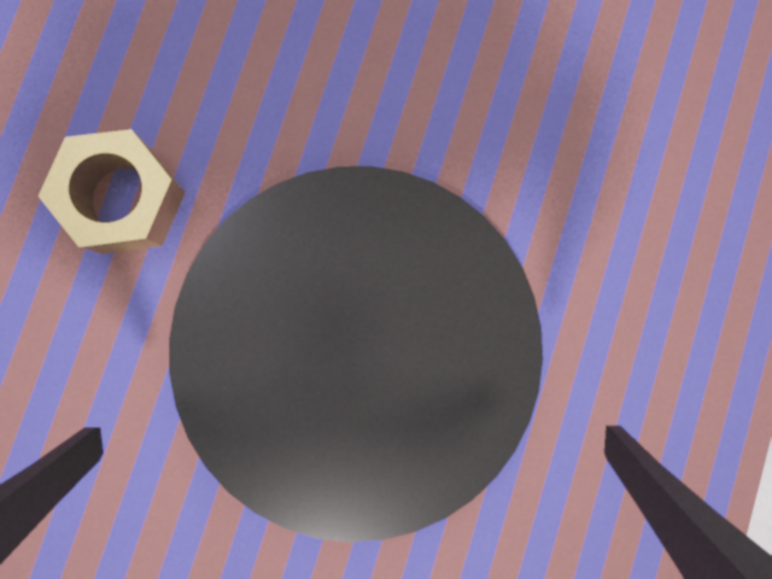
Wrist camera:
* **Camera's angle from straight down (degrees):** 6
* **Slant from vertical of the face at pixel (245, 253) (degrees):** 90
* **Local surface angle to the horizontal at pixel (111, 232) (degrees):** 0
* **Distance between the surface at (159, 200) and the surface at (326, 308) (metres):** 0.046
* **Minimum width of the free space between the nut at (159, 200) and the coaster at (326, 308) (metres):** 0.010
